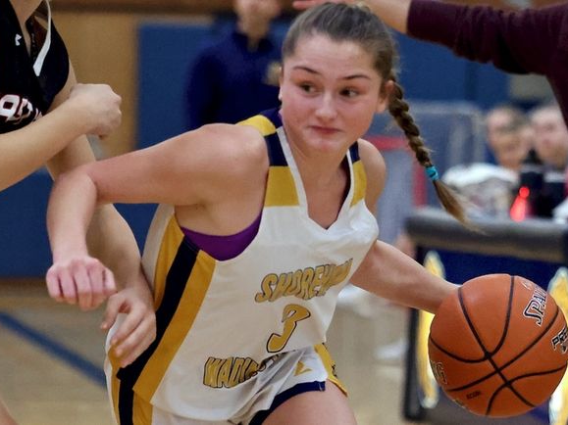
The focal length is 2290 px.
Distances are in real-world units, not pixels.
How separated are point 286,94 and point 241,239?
39 cm

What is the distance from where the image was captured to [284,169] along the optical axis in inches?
231

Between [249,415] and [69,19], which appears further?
[69,19]

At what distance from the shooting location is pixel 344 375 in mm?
14130

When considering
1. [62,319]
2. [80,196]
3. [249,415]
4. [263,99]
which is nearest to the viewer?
[80,196]

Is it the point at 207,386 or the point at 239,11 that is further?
the point at 239,11

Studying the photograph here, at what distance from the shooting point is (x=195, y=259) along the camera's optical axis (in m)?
5.83

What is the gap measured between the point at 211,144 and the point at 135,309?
0.46 meters

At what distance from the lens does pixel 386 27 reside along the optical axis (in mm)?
6199

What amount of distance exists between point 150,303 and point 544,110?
9.98 m

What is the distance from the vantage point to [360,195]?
6.32 meters

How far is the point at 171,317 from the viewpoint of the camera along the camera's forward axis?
5979 millimetres

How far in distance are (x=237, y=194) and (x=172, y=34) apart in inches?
602

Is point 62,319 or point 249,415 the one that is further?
point 62,319

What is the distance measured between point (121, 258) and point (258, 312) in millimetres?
391

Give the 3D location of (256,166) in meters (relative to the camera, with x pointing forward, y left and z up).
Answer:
(5.75, 0.07, 0.11)

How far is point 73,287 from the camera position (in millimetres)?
4745

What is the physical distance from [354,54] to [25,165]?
106 cm

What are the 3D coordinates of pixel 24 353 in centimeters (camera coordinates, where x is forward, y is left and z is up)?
(1566, 178, -96)

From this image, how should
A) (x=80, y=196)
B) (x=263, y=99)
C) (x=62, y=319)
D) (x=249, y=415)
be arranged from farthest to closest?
(x=62, y=319)
(x=263, y=99)
(x=249, y=415)
(x=80, y=196)

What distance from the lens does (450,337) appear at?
21.0 feet

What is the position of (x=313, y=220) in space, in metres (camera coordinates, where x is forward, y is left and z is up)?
(6.02, -0.08, -0.02)

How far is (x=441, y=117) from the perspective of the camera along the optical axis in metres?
19.4
